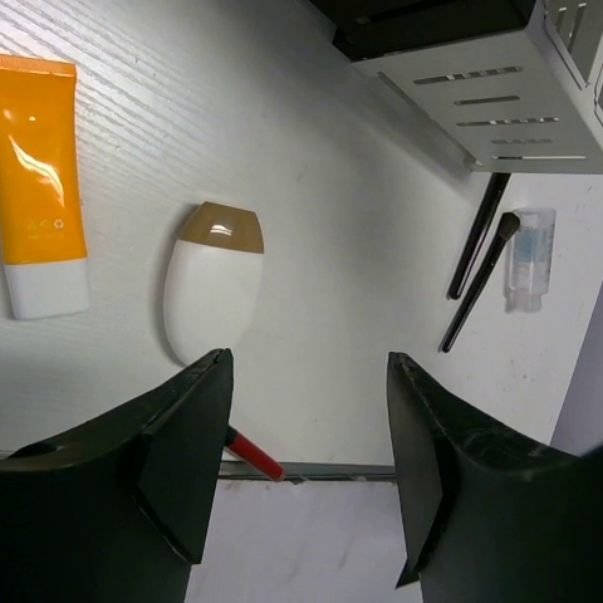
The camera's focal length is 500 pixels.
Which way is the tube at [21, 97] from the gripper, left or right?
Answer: left
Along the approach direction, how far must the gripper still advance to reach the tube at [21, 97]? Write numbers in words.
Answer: one hundred twenty-three millimetres
